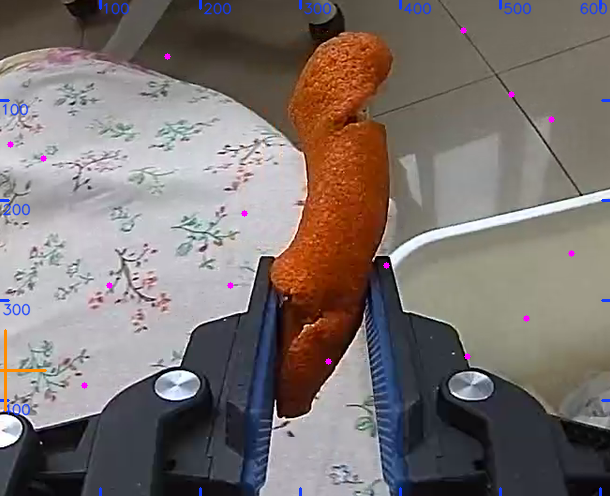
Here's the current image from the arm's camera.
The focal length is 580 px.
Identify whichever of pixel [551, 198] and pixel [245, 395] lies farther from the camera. I'd go with pixel [551, 198].
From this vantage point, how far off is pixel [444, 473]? 7.2 centimetres or so.
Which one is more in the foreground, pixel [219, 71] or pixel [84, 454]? Pixel [84, 454], by the look of it.
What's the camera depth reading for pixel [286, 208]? Pixel [286, 208] sits about 33.8 centimetres away.
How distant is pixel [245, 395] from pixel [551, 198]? Roughly 59.3 centimetres in a straight line.
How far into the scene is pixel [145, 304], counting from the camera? Around 32.3 centimetres.
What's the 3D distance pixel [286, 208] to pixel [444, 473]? That's roughly 27.3 centimetres.
